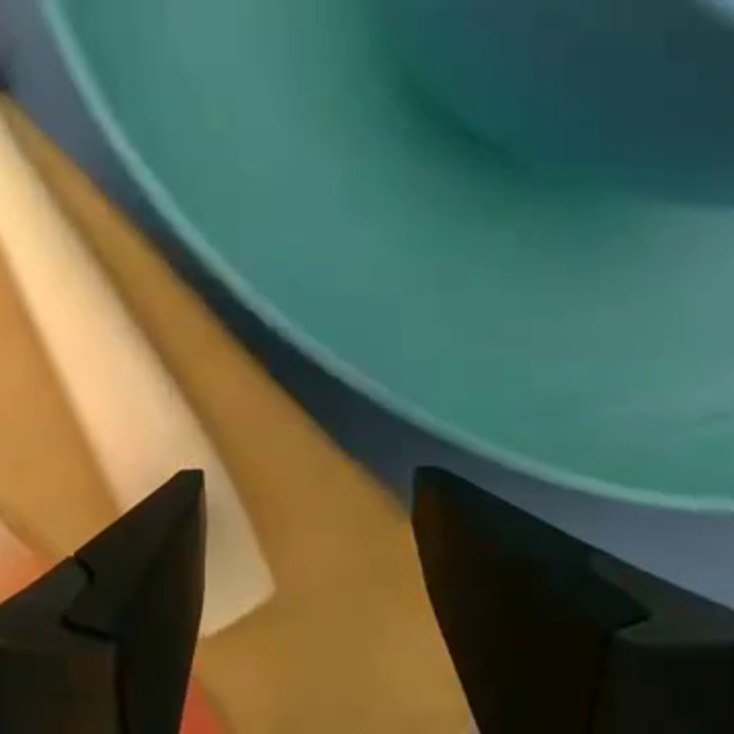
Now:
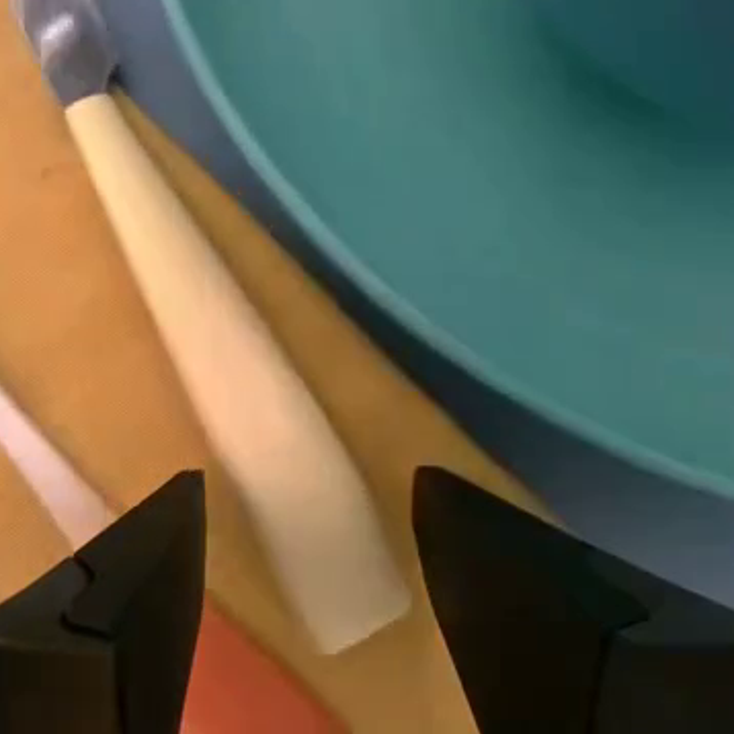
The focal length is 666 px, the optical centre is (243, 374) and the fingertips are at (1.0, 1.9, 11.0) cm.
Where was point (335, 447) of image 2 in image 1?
[204, 442]
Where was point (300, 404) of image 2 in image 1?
[173, 403]
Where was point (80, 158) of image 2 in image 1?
out of view
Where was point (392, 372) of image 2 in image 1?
[257, 370]
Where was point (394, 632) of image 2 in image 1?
[259, 617]
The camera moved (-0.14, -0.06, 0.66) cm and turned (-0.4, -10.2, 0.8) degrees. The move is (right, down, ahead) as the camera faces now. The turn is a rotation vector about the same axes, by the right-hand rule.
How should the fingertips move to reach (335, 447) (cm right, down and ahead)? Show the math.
Match in image 1: (204, 442)
Lens distortion: small, but the shift is too small to rely on once the turn is undone
Estimated depth: about 10.8 cm
Right of the camera = (x - centre x) * depth / focal length = (335 - 243) * 10.8 / 666 = 1.5 cm
Down from the camera = (y - centre y) * depth / focal length = (447 - 374) * 10.8 / 666 = 1.2 cm
From the fingertips = (right, down, depth) - fingertips = (1.5, 1.2, 10.8) - (1.0, 1.9, 11.0) = (0.5, -0.7, -0.2) cm
Between the fingers? yes
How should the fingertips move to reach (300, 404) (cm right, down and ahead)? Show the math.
Match in image 1: (173, 403)
Lens distortion: small
Without the rotation = (173, 403) rotated by (0.4, 10.2, -0.8) degrees = (292, 398)
Parallax in x = 292 - 300 = -8 px, too small to triangulate
Estimated depth: about 10.8 cm
Right of the camera = (x - centre x) * depth / focal length = (300 - 243) * 10.8 / 666 = 0.9 cm
Down from the camera = (y - centre y) * depth / focal length = (404 - 374) * 10.8 / 666 = 0.5 cm
From the fingertips = (right, down, depth) - fingertips = (0.9, 0.5, 10.8) - (1.0, 1.9, 11.0) = (-0.1, -1.4, -0.2) cm
Between the fingers? maybe
